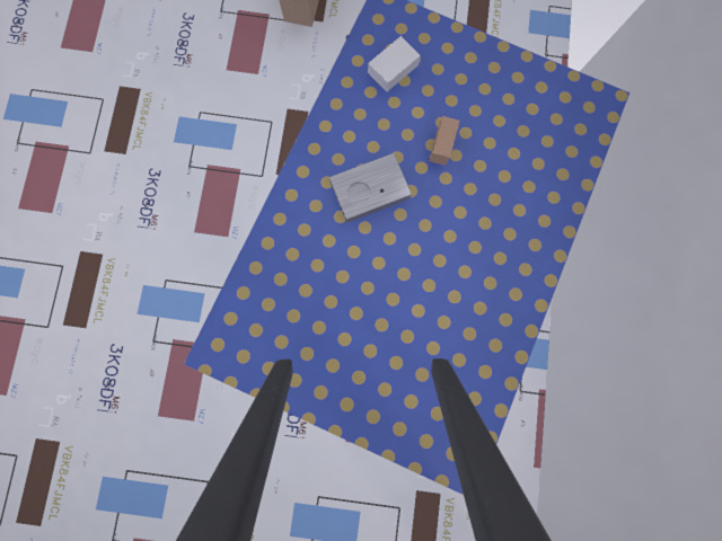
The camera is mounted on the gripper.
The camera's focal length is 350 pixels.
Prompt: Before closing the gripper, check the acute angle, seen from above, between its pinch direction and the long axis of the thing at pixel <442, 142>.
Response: 74°.

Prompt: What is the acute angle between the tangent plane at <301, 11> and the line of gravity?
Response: 0°.

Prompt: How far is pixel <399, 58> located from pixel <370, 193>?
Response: 0.187m.

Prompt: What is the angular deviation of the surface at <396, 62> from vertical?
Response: 90°.

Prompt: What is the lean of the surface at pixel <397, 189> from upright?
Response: 90°.

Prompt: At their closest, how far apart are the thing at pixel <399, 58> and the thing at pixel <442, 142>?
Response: 0.082m.

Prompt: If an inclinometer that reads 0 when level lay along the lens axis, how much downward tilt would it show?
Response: 83°.

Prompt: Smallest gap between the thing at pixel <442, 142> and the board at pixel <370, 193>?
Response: 0.044m.

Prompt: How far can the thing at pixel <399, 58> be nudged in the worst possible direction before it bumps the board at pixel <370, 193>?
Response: 0.096m.

